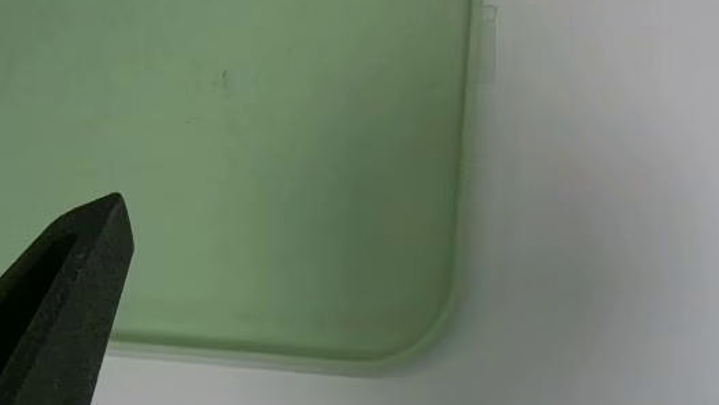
(1) Looking at this photo, what's the depth of the spot at (491, 383)? Tell me briefly.
Solution: Estimated at 31.0 cm.
(2) Taking 83 cm as the threshold, is the spot at (321, 354) beyond it from the camera?
Solution: no
(3) Depth of the spot at (646, 188) from the viewer? Tell me briefly.
Solution: Around 30.8 cm.
(4) The spot at (635, 246): less than 20 cm from camera?
Solution: no
(5) how far away is the spot at (260, 84) from the camera in this shot
Tell me briefly.
Solution: Roughly 36.9 cm from the viewpoint.
(6) From the camera, how far is the spot at (312, 401)? Tell me briefly.
Solution: I'd say 33.1 cm.
(7) Could you work out the distance between the spot at (312, 401) and the spot at (491, 383)? Tell me briefly.
Solution: 6.9 cm or so.
(8) How far does the camera sit from the spot at (362, 111)? Tell me briefly.
Solution: Maybe 35.1 cm.
